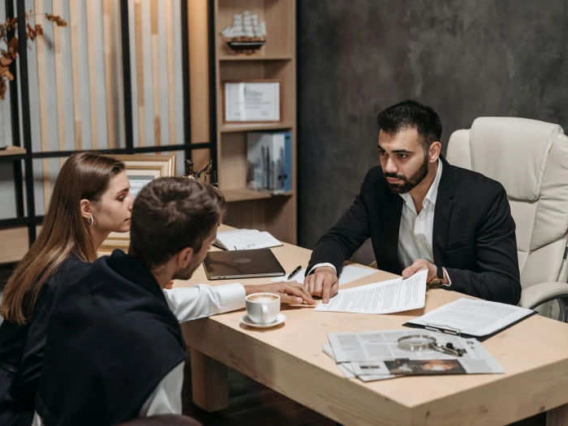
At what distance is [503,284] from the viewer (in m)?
2.27

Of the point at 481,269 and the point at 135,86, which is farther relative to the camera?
the point at 135,86

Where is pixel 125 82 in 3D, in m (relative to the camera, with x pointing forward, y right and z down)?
(3.80, -0.82, -0.67)

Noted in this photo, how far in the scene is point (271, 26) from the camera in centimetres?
440

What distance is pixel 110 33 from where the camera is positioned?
12.8ft

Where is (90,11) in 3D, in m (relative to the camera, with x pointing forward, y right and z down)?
(3.80, -1.00, -1.05)

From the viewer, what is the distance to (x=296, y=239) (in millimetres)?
4680

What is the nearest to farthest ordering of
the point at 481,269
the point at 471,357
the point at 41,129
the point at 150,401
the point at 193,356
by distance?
the point at 150,401
the point at 471,357
the point at 481,269
the point at 193,356
the point at 41,129

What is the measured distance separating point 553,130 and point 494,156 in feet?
0.79

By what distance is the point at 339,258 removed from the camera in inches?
93.9

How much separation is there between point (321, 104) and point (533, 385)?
2.98 metres

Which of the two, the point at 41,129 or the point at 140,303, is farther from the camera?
the point at 41,129

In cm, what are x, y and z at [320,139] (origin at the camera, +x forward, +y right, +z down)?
(441, 22, -44)

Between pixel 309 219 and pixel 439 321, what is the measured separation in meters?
2.79

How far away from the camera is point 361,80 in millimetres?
4039

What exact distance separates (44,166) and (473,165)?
2.28 m

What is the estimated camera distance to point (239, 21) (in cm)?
417

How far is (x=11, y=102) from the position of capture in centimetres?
372

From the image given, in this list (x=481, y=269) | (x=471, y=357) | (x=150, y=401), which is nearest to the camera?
(x=150, y=401)

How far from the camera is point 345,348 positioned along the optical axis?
1636 mm

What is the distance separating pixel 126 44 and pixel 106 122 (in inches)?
18.0

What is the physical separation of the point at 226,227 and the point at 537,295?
4.20 feet

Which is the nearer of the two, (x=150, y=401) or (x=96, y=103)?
(x=150, y=401)
